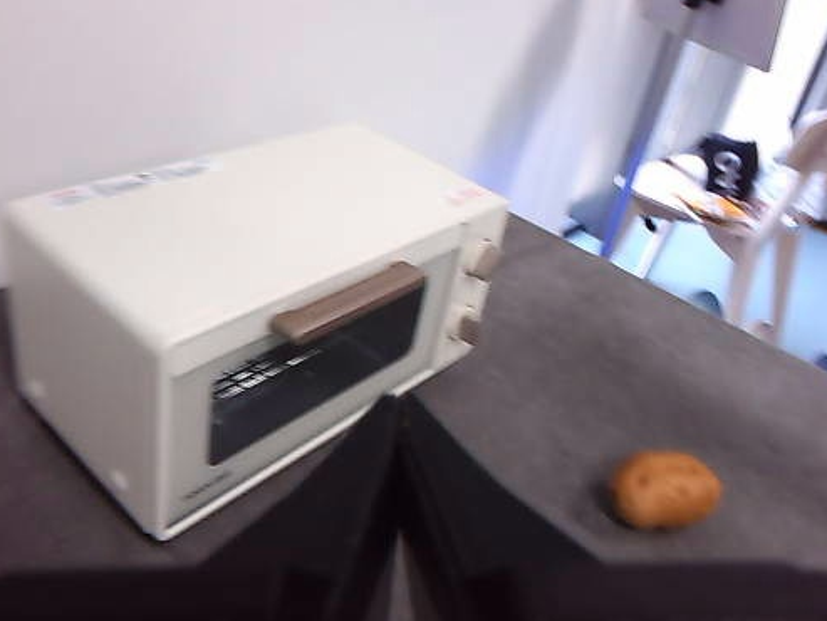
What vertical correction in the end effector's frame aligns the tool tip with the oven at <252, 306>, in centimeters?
12.5 centimeters down
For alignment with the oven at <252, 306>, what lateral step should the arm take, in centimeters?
9.5 centimeters left
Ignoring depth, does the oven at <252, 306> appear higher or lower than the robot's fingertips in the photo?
higher
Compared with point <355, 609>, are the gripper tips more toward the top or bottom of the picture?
top
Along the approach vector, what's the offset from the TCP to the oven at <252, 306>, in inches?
13.6 inches
